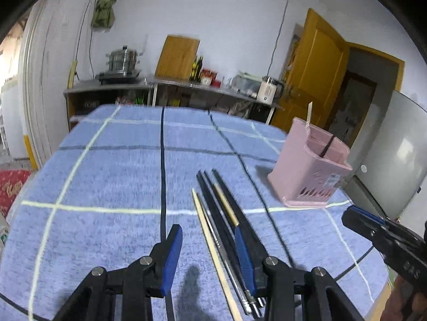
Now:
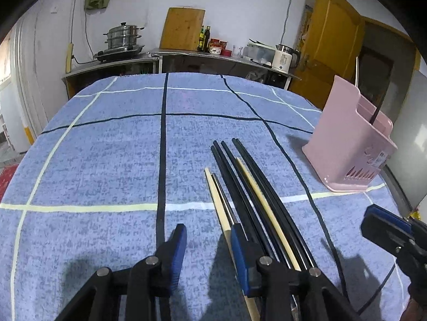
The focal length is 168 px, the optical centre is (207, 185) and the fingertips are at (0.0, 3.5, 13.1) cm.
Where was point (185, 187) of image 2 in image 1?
[178, 200]
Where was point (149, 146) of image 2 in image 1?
[153, 172]
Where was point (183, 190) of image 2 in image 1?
[177, 202]
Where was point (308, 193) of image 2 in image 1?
[266, 207]
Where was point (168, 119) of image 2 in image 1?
[165, 152]
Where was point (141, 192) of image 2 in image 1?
[150, 202]
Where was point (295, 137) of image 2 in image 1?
[263, 167]
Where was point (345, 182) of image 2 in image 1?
[300, 199]
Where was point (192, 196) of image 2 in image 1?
[182, 206]
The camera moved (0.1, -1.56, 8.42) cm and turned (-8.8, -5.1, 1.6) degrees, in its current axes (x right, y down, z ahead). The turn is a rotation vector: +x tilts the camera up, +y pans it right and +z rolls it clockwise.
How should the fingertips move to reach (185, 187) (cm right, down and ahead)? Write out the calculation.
Match in image 1: (178, 200)
Lens distortion: too large to triangulate
Depth by eye ≈ 15.4 cm
Right of the camera = (x - centre x) * depth / focal length = (185 - 207) * 15.4 / 168 = -2.0 cm
Down from the camera = (y - centre y) * depth / focal length = (187 - 185) * 15.4 / 168 = 0.2 cm
From the fingertips = (right, down, depth) - fingertips = (-2.0, 0.2, 15.4) - (0.0, 3.5, 13.1) = (-2.0, -3.3, 2.3) cm
Between the fingers? no
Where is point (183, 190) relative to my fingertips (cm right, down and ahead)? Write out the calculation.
Match in image 1: (177, 202)
Lens distortion: small
With the camera's turn undone = (177, 202) rotated by (8.8, 5.1, -1.6) degrees = (192, 177)
Disparity in y = 177 - 190 = -13 px
Pixels from centre = 177 - 185 = -8 px
Depth = (focal length * move down - pixels from centre * move ahead) / disparity = (168 * (-1.56) - (-8) * 8.42) / (-13) = (-262.08 - (-67.36)) / (-13) = -194.72 / (-13) = 15.0 cm
Right of the camera = (x - centre x) * depth / focal length = (183 - 207) * 15.0 / 168 = -2.1 cm
Down from the camera = (y - centre y) * depth / focal length = (190 - 185) * 15.0 / 168 = 0.4 cm
From the fingertips = (right, down, depth) - fingertips = (-2.1, 0.4, 15.0) - (0.0, 3.5, 13.1) = (-2.1, -3.1, 1.9) cm
Between the fingers? no
